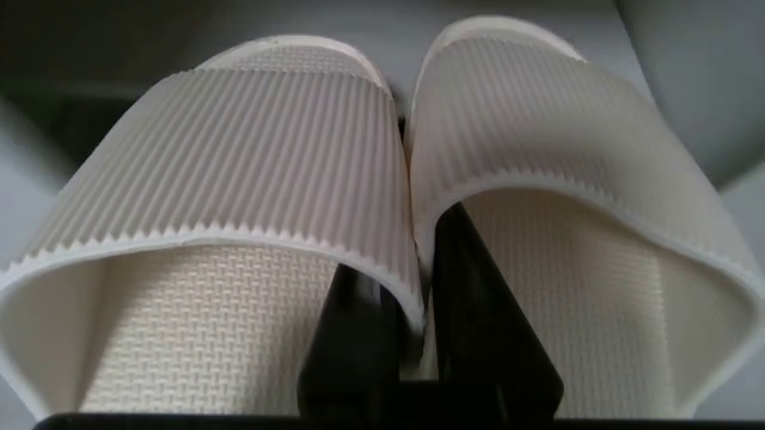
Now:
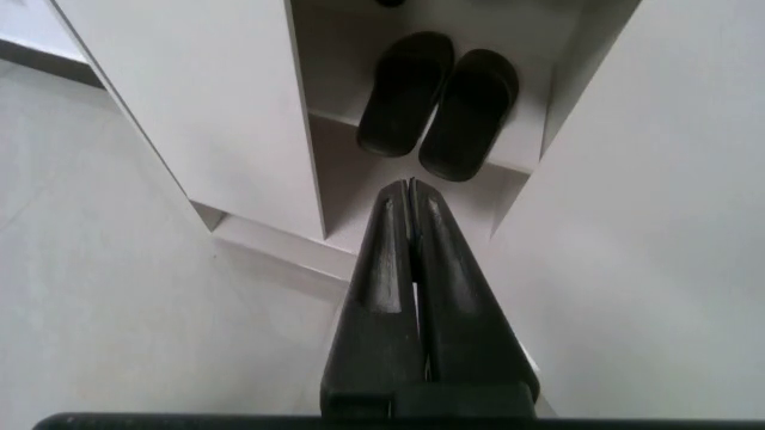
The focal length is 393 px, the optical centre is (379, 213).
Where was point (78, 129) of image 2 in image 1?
out of view
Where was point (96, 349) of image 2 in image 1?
out of view
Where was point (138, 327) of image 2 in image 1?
out of view
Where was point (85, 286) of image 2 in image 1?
out of view
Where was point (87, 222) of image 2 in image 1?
out of view
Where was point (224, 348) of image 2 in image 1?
out of view
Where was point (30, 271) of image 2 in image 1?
out of view
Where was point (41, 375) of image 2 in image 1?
out of view
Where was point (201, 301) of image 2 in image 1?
out of view
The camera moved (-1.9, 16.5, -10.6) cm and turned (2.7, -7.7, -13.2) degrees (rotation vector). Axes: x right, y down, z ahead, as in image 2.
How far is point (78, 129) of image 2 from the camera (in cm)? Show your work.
Match in image 1: out of view, so can't triangulate
Depth ≈ 104.1 cm
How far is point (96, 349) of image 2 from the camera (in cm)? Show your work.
Match in image 1: out of view, so can't triangulate
Depth ≈ 76.9 cm
